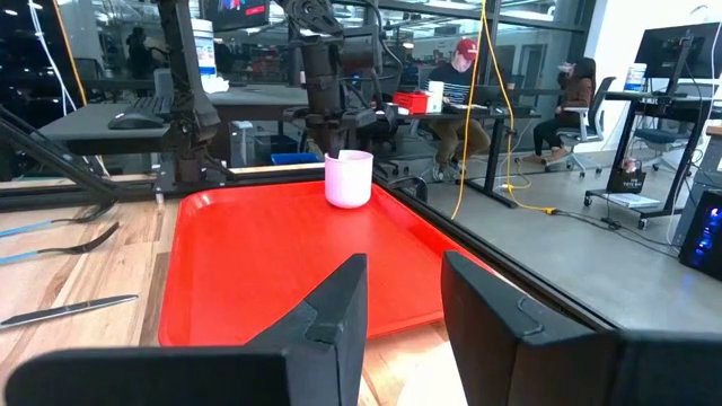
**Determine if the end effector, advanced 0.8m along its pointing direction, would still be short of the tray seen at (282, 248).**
no

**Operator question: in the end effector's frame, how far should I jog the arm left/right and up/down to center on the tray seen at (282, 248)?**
left 0.131m / down 0.178m

